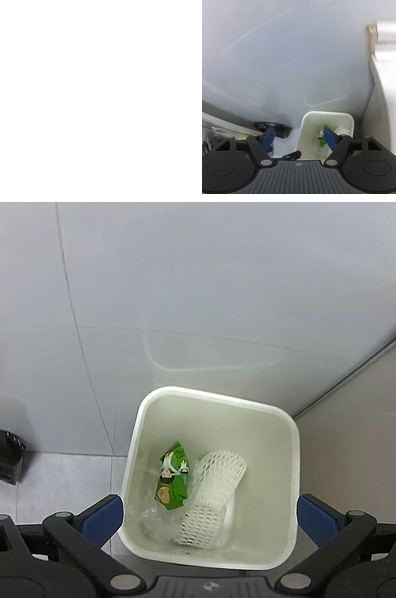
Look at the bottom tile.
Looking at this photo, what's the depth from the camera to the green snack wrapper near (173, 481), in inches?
16.0in
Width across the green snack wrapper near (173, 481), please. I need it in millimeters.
43mm
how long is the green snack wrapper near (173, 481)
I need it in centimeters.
9.9cm
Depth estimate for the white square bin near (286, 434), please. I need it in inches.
13.6in
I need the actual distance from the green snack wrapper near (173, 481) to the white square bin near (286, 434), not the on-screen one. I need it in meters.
0.172m
